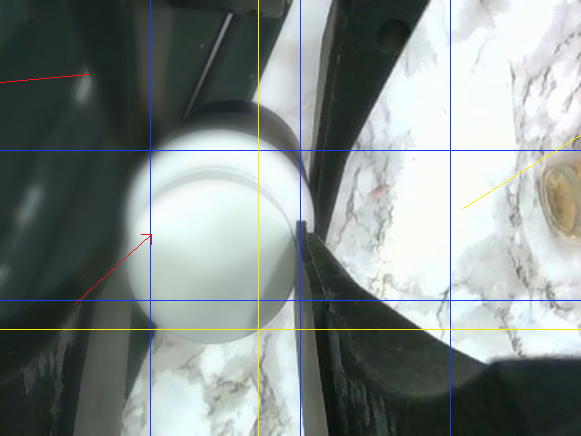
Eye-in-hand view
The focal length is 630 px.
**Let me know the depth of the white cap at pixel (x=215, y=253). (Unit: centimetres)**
14.1 cm

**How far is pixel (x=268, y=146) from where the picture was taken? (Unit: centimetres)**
16.5 cm

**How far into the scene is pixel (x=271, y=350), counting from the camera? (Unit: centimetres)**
36.6 cm

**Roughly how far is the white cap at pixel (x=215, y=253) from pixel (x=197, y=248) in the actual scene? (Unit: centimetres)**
0.4 cm

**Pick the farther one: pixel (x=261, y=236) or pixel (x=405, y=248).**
pixel (x=405, y=248)

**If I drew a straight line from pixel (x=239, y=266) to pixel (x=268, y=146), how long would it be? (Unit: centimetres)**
3.7 cm

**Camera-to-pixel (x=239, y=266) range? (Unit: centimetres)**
14.3 cm

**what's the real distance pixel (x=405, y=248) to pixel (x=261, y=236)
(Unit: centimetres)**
24.7 cm

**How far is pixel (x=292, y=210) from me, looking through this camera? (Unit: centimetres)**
16.1 cm

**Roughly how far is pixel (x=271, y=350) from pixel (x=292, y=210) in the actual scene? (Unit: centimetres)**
22.0 cm

